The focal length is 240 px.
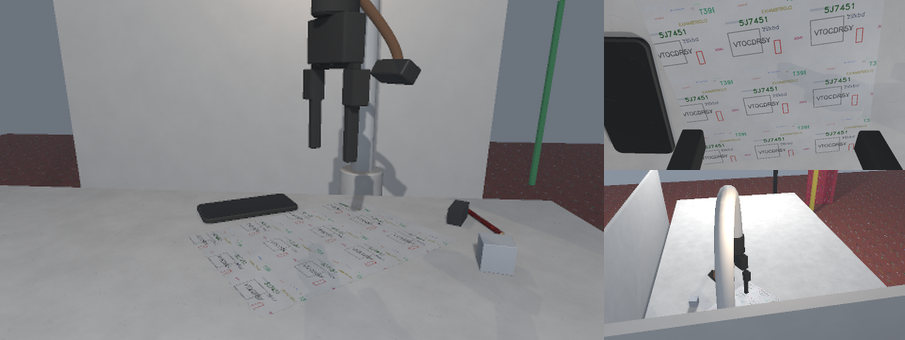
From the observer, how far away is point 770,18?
20.8 centimetres

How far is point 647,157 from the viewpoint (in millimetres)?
315

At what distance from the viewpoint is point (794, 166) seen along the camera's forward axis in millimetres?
320

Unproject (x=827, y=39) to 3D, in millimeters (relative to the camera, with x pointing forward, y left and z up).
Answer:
(218, -68, 42)

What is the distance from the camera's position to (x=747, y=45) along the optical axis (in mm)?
223

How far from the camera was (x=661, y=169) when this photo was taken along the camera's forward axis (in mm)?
328

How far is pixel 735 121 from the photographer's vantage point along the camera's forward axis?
10.87 inches

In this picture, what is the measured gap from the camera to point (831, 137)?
0.945 ft

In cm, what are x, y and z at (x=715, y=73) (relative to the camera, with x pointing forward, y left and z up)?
(24.1, 4.0, 1.2)

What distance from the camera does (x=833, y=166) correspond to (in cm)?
31.8

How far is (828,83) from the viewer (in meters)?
0.24
